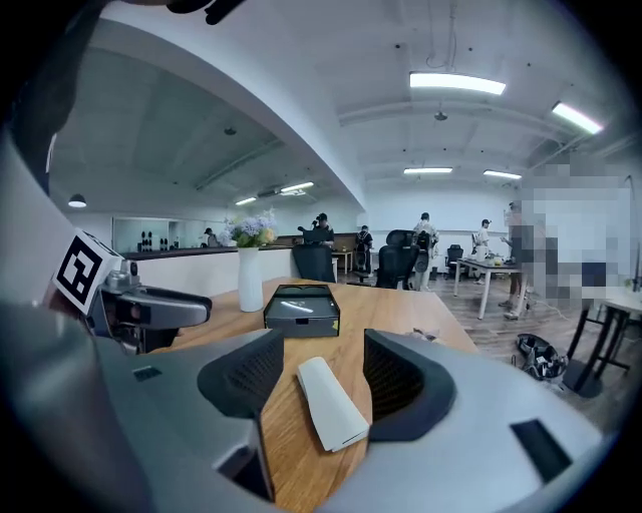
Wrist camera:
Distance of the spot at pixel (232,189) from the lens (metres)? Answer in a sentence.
The spot at pixel (232,189) is at a depth of 5.23m.
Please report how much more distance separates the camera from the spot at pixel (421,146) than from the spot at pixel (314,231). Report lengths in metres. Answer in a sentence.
Relative to the spot at pixel (314,231), the spot at pixel (421,146) is further back by 1.43m.
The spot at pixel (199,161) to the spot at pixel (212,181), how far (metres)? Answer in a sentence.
In the real scene, the spot at pixel (199,161) and the spot at pixel (212,181) are separated by 1.14m, point to point.
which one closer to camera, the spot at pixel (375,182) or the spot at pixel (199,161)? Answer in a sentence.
Looking at the spot at pixel (375,182) and the spot at pixel (199,161), what sits nearer the lens is the spot at pixel (199,161).
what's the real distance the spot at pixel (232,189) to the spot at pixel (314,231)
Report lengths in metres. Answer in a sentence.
The spot at pixel (232,189) and the spot at pixel (314,231) sit about 5.73m from each other.
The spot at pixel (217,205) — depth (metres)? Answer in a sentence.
From the viewpoint of this photo, the spot at pixel (217,205) is 5.43m away.
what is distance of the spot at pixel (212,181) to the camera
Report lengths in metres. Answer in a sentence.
The spot at pixel (212,181) appears at a camera distance of 4.22m.
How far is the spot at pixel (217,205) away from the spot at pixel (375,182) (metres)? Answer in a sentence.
As the crow flies, the spot at pixel (217,205) to the spot at pixel (375,182) is 6.22m.
